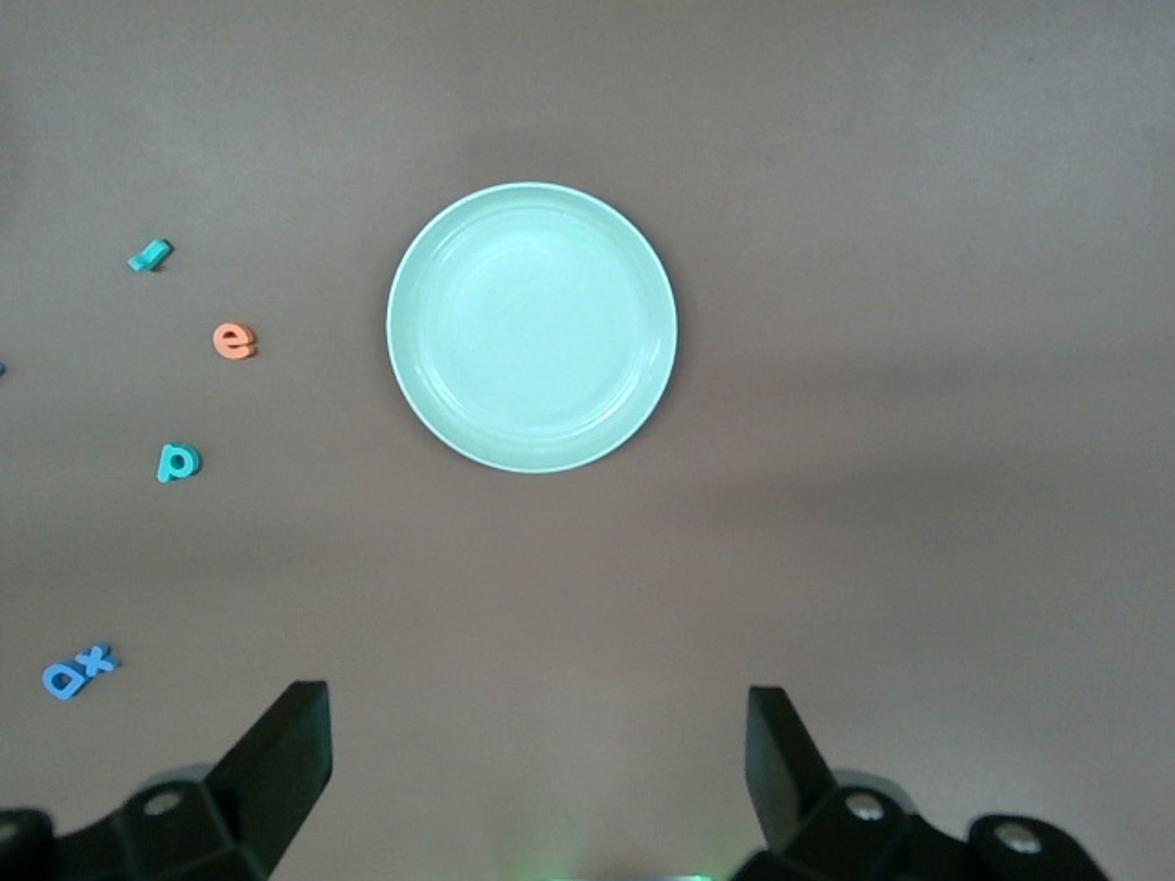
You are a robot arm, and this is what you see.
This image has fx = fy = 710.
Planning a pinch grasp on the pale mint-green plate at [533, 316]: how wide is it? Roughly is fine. 20 centimetres
